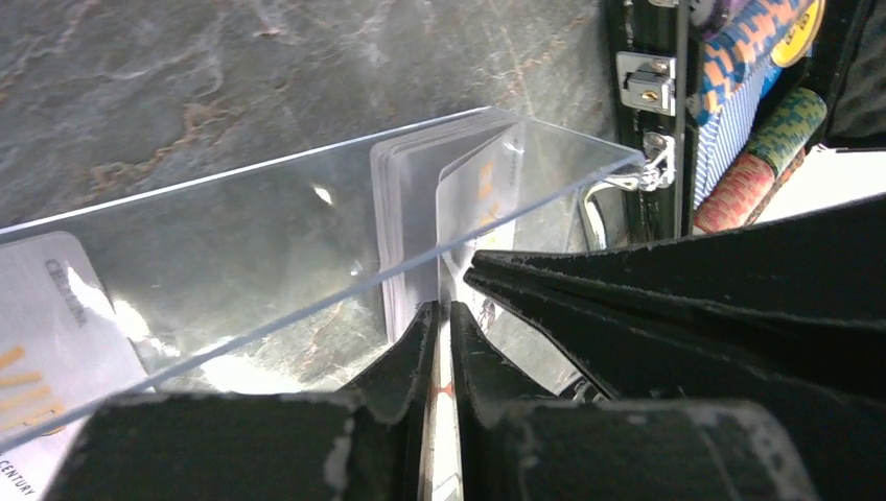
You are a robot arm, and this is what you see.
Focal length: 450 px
- Estimate the left/right move needed to align the gripper with the thin whitish credit card at (69, 360). Report lengths in metres. Leave out the unit. Count right as positive.
= -0.094
- Find the depth of the thin whitish credit card at (69, 360). Report lengths in metres. Leave out the unit.
= 0.113
